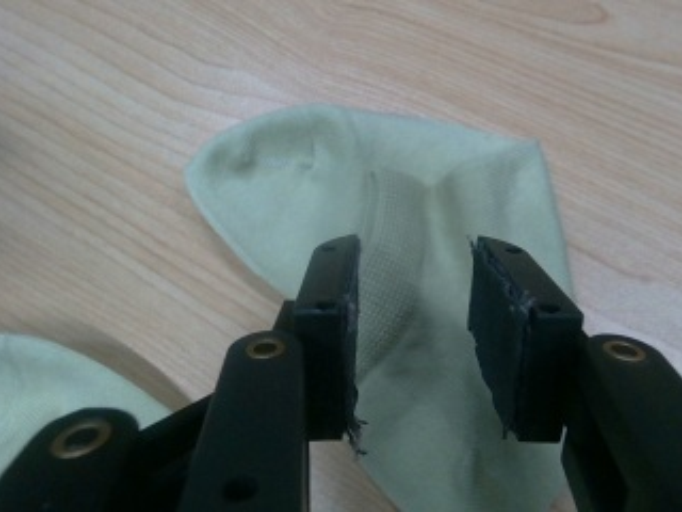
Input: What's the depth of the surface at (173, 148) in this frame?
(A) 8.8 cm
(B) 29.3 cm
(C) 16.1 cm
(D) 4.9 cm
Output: C
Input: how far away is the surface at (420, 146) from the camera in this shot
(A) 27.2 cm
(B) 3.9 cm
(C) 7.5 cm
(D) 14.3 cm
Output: D
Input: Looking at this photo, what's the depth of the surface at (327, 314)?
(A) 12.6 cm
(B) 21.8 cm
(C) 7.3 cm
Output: C
